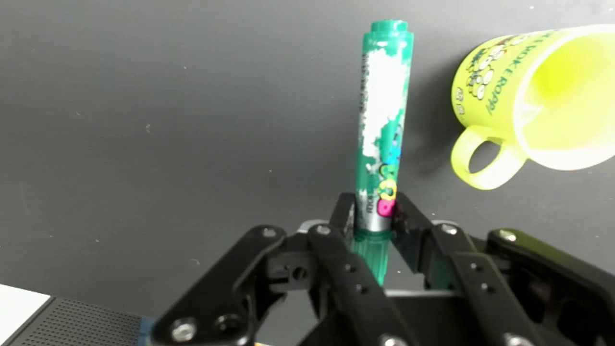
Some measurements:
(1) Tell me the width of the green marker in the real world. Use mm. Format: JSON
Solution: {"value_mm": 17}
